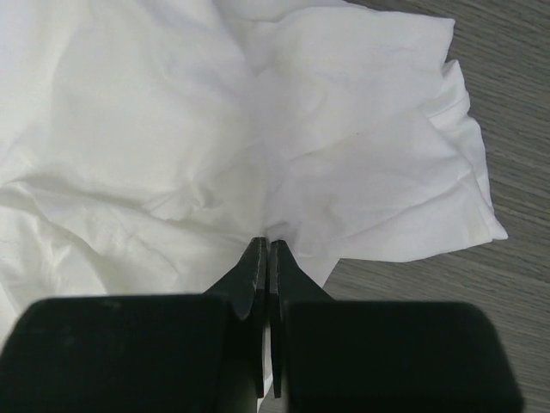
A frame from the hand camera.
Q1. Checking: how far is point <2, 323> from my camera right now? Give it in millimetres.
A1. 150

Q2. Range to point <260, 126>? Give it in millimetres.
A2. 146

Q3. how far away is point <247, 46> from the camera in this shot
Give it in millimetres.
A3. 144

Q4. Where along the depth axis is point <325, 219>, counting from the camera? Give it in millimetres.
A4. 156

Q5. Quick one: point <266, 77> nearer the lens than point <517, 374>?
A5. Yes

